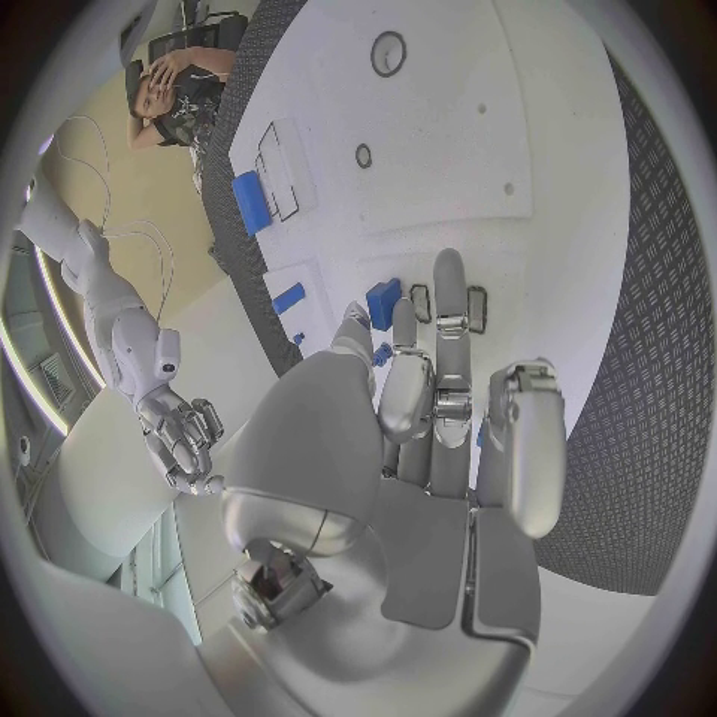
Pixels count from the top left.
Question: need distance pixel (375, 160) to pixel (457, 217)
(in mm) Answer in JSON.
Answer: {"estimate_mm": 53}

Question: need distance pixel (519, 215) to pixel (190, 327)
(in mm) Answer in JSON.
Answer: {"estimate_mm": 1706}

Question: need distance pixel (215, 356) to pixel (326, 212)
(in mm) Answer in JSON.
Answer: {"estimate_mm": 1569}

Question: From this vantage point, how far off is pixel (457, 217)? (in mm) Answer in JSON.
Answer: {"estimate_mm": 83}

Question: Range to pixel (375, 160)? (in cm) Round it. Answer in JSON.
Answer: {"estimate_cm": 9}

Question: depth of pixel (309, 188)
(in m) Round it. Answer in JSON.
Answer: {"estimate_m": 0.14}

